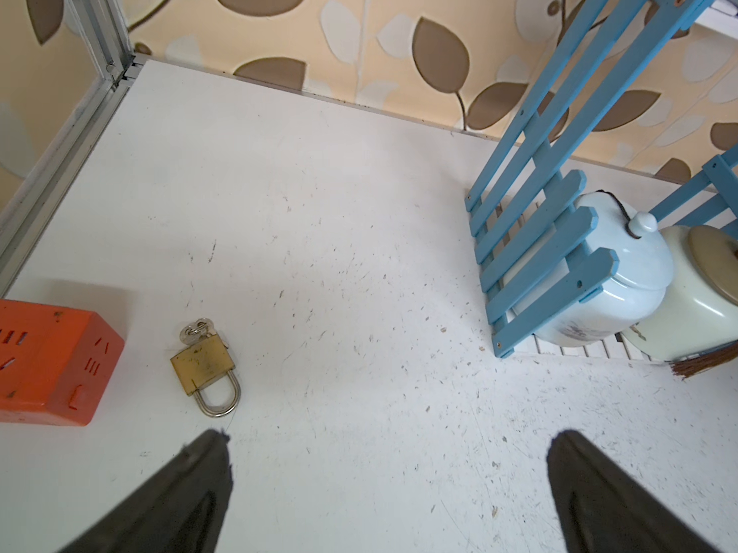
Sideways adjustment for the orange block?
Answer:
left 0.212 m
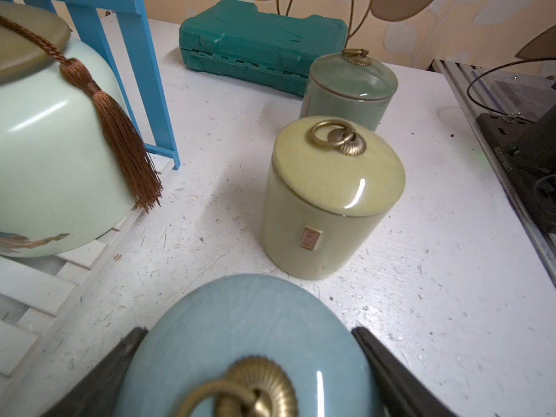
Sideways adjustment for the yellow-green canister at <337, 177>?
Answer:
right 0.046 m
